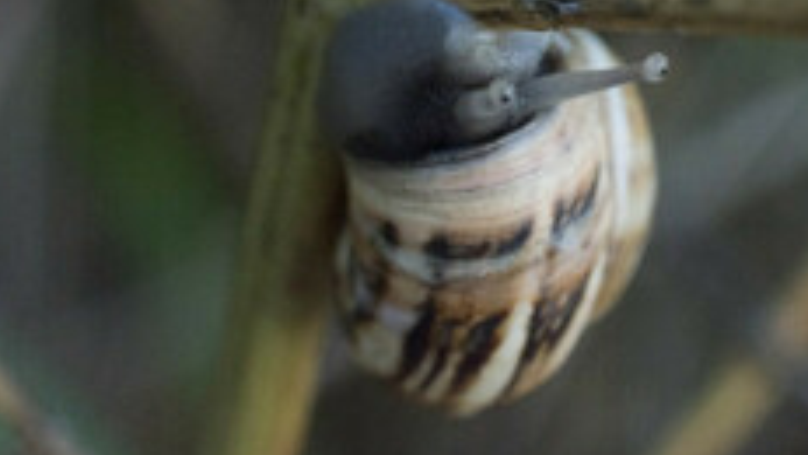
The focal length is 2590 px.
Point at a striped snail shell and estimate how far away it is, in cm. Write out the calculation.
Location: (480, 194)
Opposite edges: (466, 15), (484, 407)
Apparent size = sqrt((484 - 466)**2 + (407 - 15)**2) = 392 px
Actual size ~ 1.7 cm
Depth = focal length * actual size / apparent size = 2590 * 1.7 / 392 = 11.2 cm
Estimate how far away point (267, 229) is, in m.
0.115
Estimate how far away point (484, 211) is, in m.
0.112
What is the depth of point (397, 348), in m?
0.116
